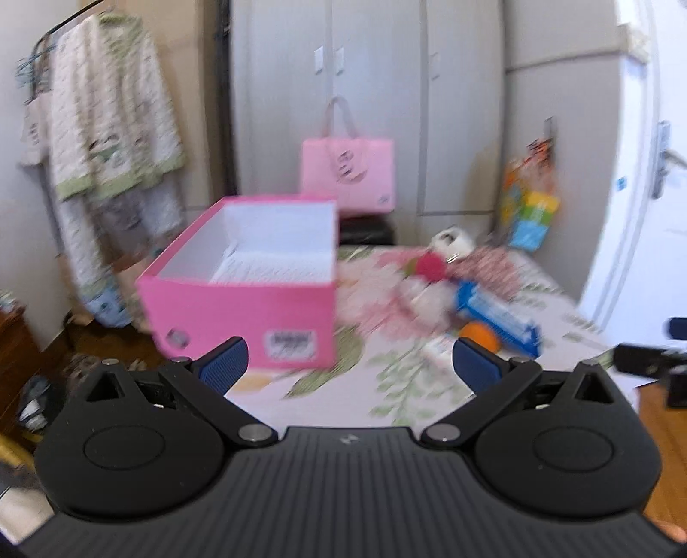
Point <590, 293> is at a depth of 28.2 inches.
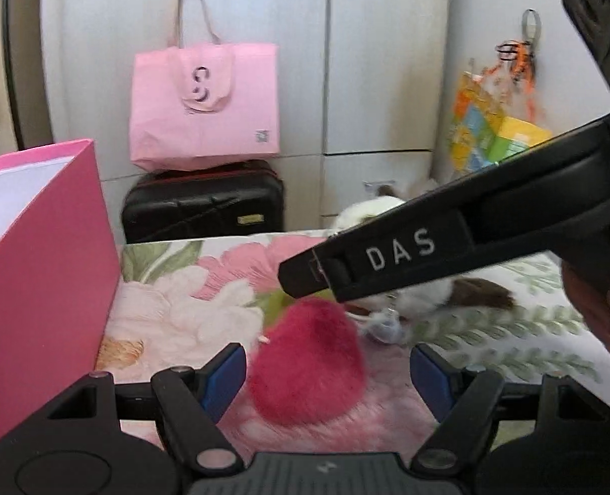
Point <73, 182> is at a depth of 7.4 inches.
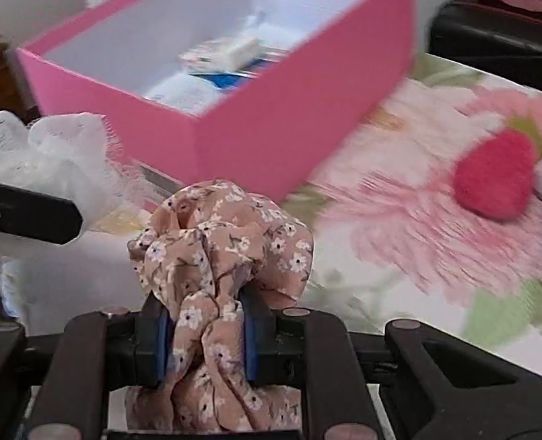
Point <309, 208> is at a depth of 13.8 inches.
